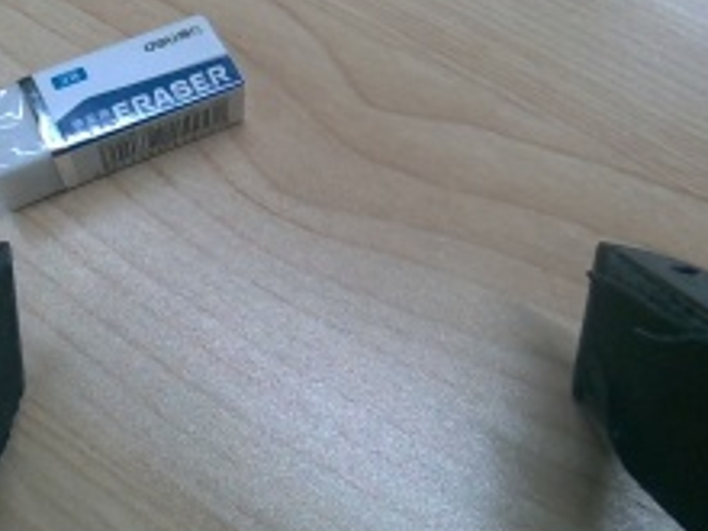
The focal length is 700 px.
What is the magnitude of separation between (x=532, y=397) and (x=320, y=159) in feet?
0.168

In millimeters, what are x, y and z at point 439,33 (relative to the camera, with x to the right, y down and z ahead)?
(16, -45, 139)

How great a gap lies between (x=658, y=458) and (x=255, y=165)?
0.073 metres

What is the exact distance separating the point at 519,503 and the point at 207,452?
0.044m

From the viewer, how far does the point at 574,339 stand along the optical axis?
0.378 ft

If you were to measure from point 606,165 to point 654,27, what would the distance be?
37mm

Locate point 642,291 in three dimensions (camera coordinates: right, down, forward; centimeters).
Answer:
(3.1, 0.3, 8.4)

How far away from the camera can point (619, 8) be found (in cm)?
14.7

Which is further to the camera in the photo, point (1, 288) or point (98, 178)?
point (98, 178)

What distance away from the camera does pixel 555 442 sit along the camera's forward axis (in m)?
0.108

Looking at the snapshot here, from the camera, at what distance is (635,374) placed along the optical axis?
3.35 inches

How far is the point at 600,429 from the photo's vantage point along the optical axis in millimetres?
110

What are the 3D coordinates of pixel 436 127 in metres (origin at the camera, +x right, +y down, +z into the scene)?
(0.014, -0.025, 0.129)

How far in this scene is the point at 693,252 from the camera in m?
0.125

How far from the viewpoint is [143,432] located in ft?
0.321

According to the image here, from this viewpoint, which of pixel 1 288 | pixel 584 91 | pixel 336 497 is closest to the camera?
pixel 1 288

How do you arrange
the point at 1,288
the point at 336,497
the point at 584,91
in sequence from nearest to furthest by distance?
1. the point at 1,288
2. the point at 336,497
3. the point at 584,91

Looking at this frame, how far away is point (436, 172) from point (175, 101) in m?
0.046

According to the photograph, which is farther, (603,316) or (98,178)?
(98,178)

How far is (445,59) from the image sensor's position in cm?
13.6

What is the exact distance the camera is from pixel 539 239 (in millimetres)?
121

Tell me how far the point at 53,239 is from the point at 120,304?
0.054 ft
